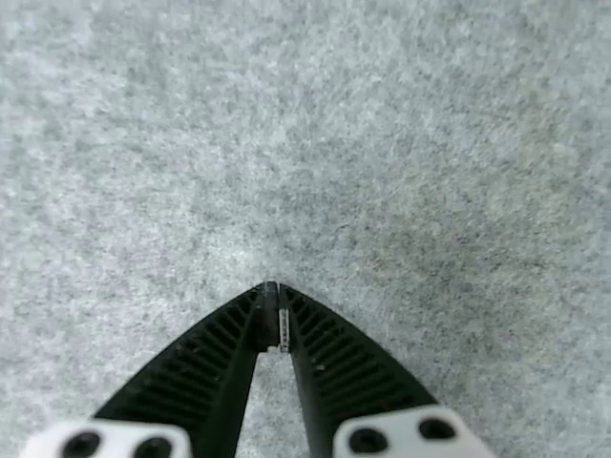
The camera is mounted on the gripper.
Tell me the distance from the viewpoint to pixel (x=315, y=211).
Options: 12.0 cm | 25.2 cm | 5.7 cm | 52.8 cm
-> 12.0 cm
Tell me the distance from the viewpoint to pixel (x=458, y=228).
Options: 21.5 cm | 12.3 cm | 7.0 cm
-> 12.3 cm
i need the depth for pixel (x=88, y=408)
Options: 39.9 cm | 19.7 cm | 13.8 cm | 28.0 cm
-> 13.8 cm
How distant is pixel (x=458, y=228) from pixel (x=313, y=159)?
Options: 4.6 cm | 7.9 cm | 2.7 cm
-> 4.6 cm
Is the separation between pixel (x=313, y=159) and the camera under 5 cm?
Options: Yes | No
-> No
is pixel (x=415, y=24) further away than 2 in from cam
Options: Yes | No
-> Yes
